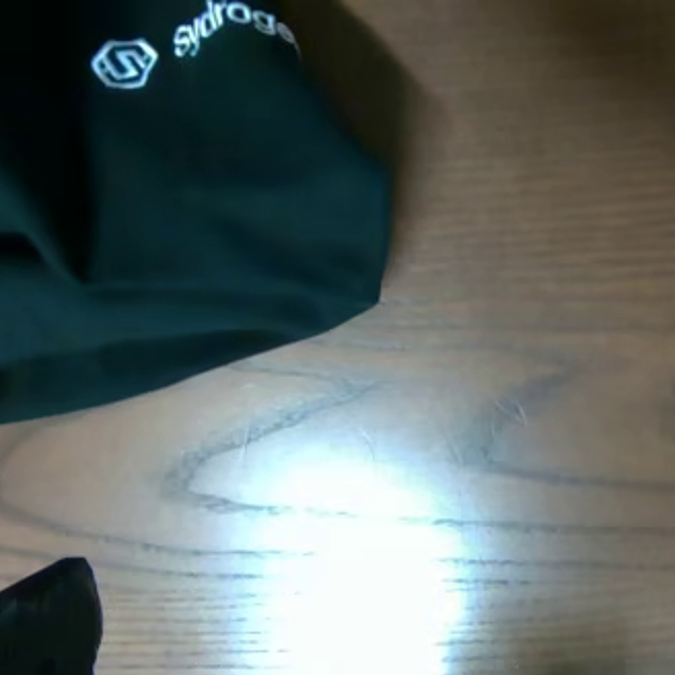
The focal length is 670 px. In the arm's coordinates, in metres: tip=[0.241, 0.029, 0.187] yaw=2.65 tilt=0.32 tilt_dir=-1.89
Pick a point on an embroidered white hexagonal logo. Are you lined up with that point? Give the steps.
Embroidered white hexagonal logo: at (124, 62)
Spot straight below the gripper: (450, 397)
Gap right in the picture ≈ -0.119 m
Gap up in the picture ≈ 0.128 m
Picture right, in the arm's axes = (cos(yaw), sin(yaw)) = (cos(2.65), sin(2.65)) = (-0.882, 0.472)
Picture up, in the arm's axes = (-sin(yaw), cos(yaw)) = (-0.472, -0.882)
Move = gap right × picture right + gap up × picture up = -0.119 × (-0.882, 0.472) + 0.128 × (-0.472, -0.882) = (0.045, -0.169) m
Target = tip + move = (0.241, 0.029) + (0.045, -0.169) = (0.286, -0.140) m
Distance to move = √(0.045² + (-0.169)²) = 0.175 m
Lined up (within 0.02 m)? 0.175 ≥ 0.02, so no
